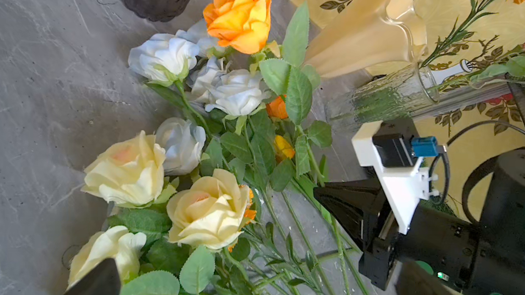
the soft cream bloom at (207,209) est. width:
0.07 m
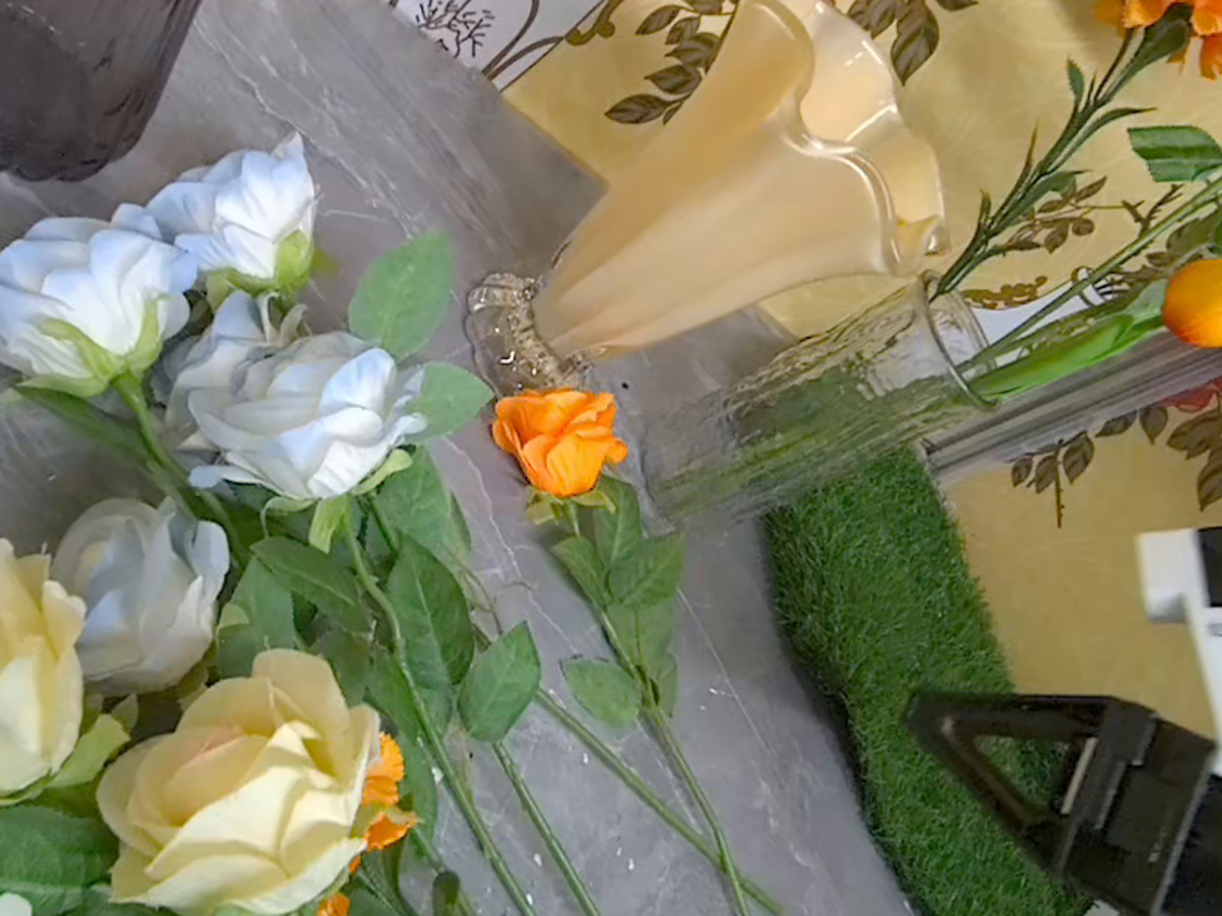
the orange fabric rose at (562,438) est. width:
0.06 m
